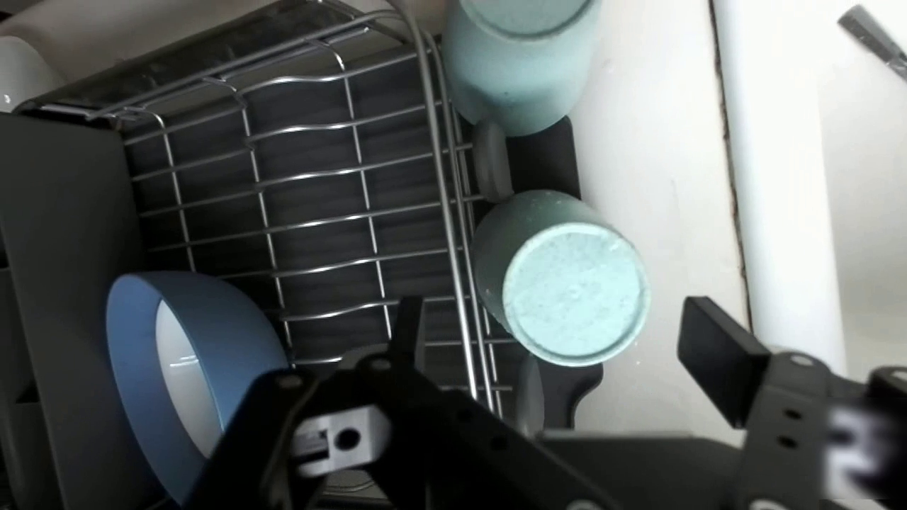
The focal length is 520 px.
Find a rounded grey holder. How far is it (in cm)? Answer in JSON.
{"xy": [491, 162], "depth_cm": 23.8}
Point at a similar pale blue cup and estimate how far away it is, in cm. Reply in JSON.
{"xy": [524, 71], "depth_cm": 20.8}
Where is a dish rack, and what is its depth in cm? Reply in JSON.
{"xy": [312, 149], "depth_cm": 36.5}
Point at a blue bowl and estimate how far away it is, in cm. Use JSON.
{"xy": [234, 333], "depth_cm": 31.6}
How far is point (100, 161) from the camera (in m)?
0.407
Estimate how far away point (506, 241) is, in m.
0.215
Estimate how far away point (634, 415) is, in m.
0.354
